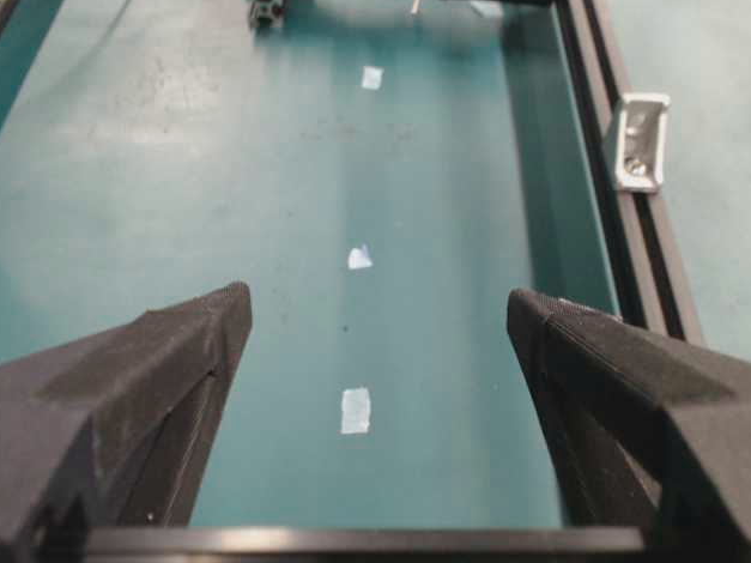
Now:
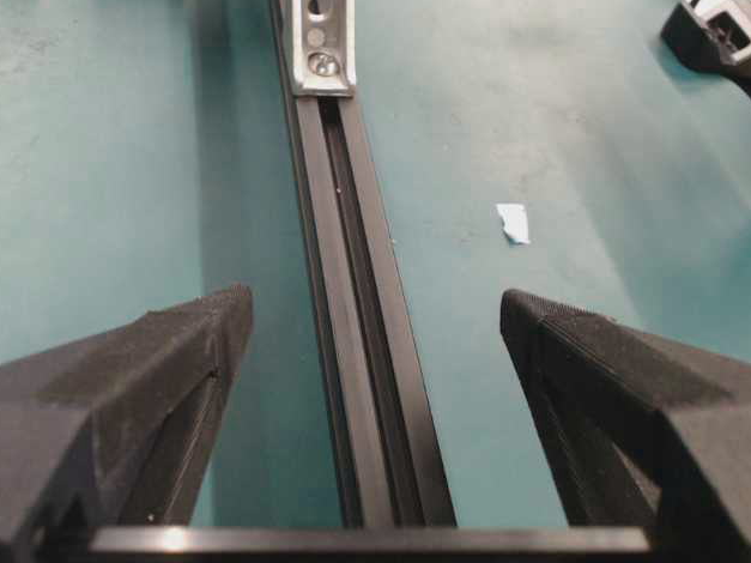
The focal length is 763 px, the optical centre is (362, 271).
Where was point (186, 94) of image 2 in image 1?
[512, 176]
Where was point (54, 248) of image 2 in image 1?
[433, 287]
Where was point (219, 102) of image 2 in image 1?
[537, 183]
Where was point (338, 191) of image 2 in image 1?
[651, 260]
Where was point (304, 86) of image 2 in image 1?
[623, 184]
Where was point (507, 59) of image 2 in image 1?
out of view
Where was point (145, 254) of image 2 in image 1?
[495, 297]
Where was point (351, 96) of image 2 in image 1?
[657, 192]
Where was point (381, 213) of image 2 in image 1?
[685, 284]
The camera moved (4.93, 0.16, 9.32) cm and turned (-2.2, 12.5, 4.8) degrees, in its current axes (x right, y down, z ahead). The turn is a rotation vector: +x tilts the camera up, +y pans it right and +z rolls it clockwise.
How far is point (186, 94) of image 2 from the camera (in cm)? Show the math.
In image 1: (512, 176)
Lens distortion: small
Corrected for the turn = (512, 176) rotated by (2.2, -12.5, -4.8) degrees = (335, 143)
Shift in x = 335 - 186 = 149 px
Pixels from centre = 335 - 362 = -27 px
Depth = (focal length * move right - pixels from centre * move ahead) / shift = (763 * 4.93 - (-27) * 9.32) / 149 = (3761.59 - (-251.64)) / 149 = 4013.23 / 149 = 26.9 cm
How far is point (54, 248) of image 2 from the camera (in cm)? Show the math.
In image 1: (433, 287)
Lens distortion: small
Corrected for the turn = (433, 287) rotated by (2.2, -12.5, -4.8) degrees = (266, 259)
Shift in x = 266 - 54 = 212 px
Pixels from centre = 266 - 362 = -96 px
Depth = (focal length * move right - pixels from centre * move ahead) / shift = (763 * 4.93 - (-96) * 9.32) / 212 = (3761.59 - (-894.72)) / 212 = 4656.31 / 212 = 22.0 cm
